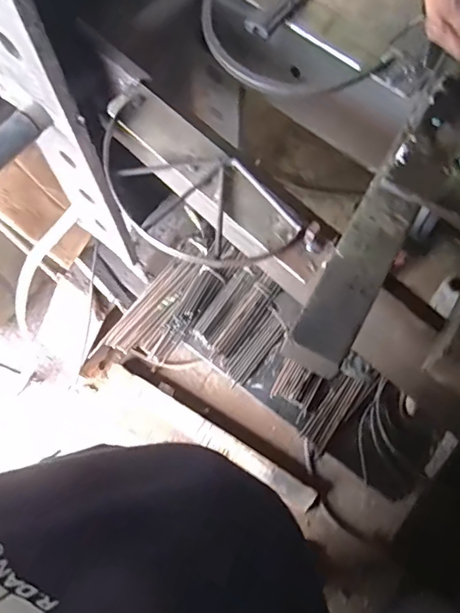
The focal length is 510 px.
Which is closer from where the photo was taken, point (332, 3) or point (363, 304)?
point (363, 304)

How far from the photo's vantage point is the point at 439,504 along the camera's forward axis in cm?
111.8

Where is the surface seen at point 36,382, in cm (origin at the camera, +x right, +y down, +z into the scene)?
(-53.1, 20.7, 140.7)

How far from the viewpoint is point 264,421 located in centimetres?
133.5

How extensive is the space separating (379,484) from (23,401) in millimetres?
966

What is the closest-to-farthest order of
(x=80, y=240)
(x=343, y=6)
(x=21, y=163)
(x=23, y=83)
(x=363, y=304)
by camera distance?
(x=363, y=304), (x=23, y=83), (x=21, y=163), (x=80, y=240), (x=343, y=6)

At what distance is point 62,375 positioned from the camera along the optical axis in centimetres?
141.3

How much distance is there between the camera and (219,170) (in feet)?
1.652

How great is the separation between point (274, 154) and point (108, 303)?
0.773 m

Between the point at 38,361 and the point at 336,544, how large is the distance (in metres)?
0.912

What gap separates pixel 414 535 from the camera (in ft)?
3.666

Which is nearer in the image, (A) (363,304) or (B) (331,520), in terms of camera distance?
(A) (363,304)

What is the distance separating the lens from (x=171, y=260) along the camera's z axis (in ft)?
3.503

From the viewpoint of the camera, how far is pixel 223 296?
40.58 inches

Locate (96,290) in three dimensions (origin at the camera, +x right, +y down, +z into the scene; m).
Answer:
(-0.317, -0.038, 1.218)

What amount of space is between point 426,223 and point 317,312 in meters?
0.966

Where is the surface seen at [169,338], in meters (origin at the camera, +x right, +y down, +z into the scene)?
(-0.118, 0.063, 0.999)

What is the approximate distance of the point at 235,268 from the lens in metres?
1.044

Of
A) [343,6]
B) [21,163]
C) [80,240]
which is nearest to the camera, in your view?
[21,163]

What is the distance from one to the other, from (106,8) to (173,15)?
0.092 metres

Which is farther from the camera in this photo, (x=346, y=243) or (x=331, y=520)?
(x=331, y=520)

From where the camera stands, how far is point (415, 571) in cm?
108.1

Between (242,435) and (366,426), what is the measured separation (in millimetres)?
452
